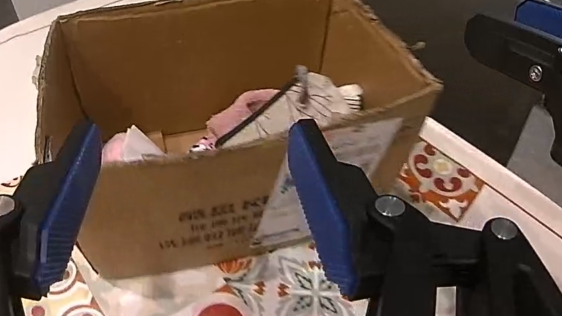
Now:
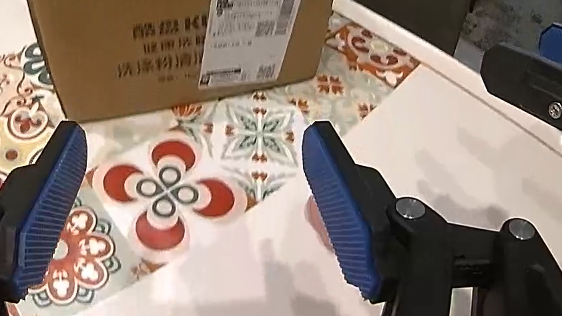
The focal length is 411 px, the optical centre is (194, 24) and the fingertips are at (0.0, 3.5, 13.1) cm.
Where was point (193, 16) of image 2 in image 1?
[252, 198]
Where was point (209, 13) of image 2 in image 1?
[272, 194]
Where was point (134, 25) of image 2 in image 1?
[181, 212]
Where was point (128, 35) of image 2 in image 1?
[174, 218]
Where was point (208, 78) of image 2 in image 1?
[262, 239]
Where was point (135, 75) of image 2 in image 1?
[180, 246]
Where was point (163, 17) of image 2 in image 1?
[216, 203]
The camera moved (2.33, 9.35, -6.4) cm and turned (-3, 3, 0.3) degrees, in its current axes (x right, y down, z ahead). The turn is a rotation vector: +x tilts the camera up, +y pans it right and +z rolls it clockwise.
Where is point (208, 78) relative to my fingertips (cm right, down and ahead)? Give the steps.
In image 1: (262, 239)
Lens distortion: too large to triangulate
Estimated depth ~ 33.1 cm
Right of the camera = (x - centre x) * depth / focal length = (208 - 194) * 33.1 / 411 = 1.1 cm
Down from the camera = (y - centre y) * depth / focal length = (78 - 24) * 33.1 / 411 = 4.3 cm
Offset = (right, down, depth) - fingertips = (1.1, 4.3, 33.1) - (0.0, 3.5, 13.1) = (1.1, 0.8, 20.0) cm
If I closed now, would that point be between the fingertips? no
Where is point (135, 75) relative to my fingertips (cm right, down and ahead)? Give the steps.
In image 1: (180, 246)
Lens distortion: too large to triangulate
Estimated depth ~ 31.0 cm
Right of the camera = (x - centre x) * depth / focal length = (135 - 194) * 31.0 / 411 = -4.5 cm
Down from the camera = (y - centre y) * depth / focal length = (75 - 24) * 31.0 / 411 = 3.8 cm
Offset = (right, down, depth) - fingertips = (-4.5, 3.8, 31.0) - (0.0, 3.5, 13.1) = (-4.5, 0.3, 17.9) cm
If I closed now, would that point be between the fingertips? no
